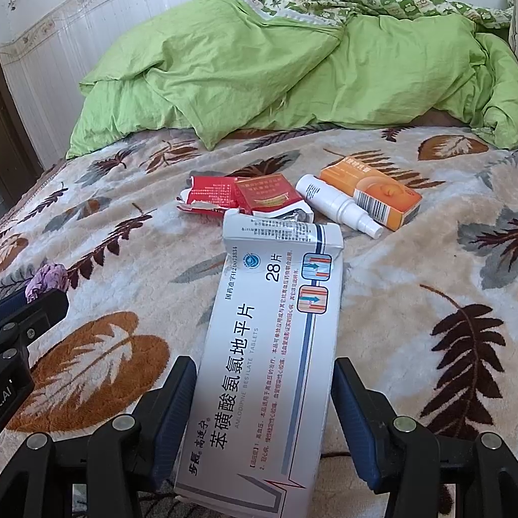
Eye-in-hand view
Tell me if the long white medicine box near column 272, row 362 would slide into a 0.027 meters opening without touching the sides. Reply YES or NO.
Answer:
NO
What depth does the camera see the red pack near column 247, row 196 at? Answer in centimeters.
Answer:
Somewhere near 29.8 centimeters.
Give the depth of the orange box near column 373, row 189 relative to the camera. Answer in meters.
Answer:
Depth: 0.280 meters.
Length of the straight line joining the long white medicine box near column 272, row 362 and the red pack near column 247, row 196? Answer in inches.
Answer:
Estimated: 8.7 inches.
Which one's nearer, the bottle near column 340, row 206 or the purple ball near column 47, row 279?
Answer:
Pretty sure it's the purple ball.
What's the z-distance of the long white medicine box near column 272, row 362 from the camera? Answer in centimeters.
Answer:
Looks like 11.1 centimeters.
